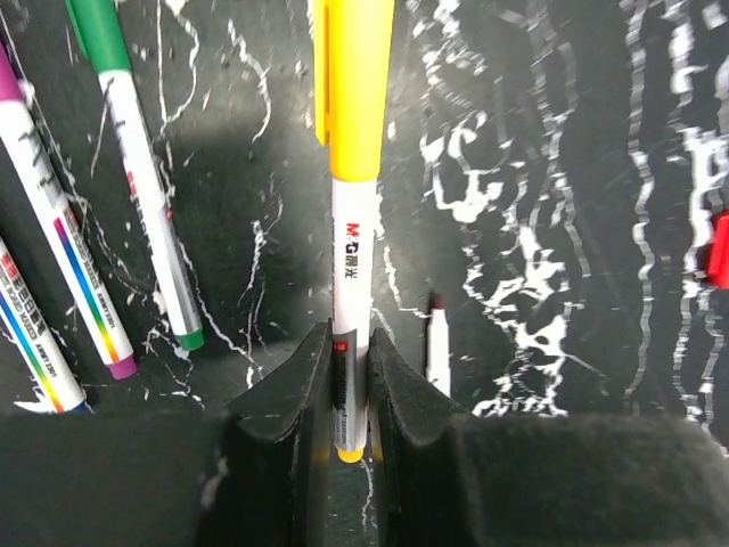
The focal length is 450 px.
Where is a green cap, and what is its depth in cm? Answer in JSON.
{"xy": [95, 19], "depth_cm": 13.6}
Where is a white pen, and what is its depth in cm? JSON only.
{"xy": [18, 133], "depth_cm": 13.9}
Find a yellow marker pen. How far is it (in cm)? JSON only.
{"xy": [353, 29], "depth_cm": 7.6}
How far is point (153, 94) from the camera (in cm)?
15.4
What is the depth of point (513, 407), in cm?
23.0
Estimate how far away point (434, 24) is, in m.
0.17
